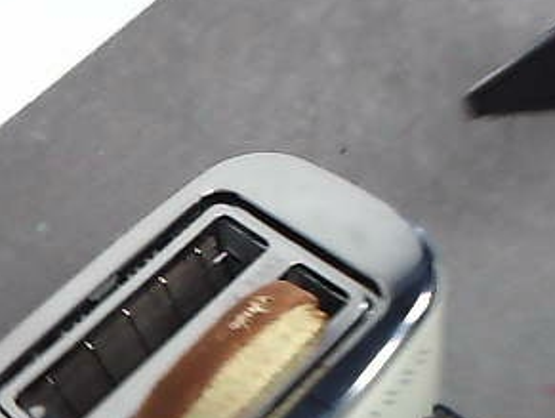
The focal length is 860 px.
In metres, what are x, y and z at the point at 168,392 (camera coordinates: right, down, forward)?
(-0.042, 0.070, 0.328)

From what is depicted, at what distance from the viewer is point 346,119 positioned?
0.748m

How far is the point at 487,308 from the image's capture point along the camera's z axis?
1.994 ft

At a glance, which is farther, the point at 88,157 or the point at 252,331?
the point at 88,157

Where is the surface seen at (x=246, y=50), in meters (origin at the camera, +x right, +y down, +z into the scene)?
(-0.029, -0.149, 0.827)

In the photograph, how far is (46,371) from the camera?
1.348 feet

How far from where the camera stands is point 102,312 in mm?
426

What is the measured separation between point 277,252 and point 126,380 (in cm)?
9.8

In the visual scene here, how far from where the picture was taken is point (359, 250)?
426 mm

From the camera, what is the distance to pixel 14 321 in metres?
0.657

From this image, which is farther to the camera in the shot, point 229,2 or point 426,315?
point 229,2

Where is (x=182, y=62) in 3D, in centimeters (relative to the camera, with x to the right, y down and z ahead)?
(-9.1, -13.9, 83.0)

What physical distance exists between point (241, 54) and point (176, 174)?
0.156 meters

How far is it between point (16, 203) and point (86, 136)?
9.0 centimetres

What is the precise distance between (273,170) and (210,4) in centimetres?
45.7

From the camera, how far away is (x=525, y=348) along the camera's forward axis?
22.94 inches

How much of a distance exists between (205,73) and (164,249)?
1.293 feet

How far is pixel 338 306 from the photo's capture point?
1.352 feet

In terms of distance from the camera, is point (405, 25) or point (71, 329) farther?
point (405, 25)

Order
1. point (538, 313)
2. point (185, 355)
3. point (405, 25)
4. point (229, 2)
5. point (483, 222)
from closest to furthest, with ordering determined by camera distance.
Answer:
point (185, 355)
point (538, 313)
point (483, 222)
point (405, 25)
point (229, 2)

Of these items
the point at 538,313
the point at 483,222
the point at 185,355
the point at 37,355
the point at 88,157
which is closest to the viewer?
the point at 185,355

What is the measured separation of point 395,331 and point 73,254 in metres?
0.367

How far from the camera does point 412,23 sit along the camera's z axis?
2.681 feet
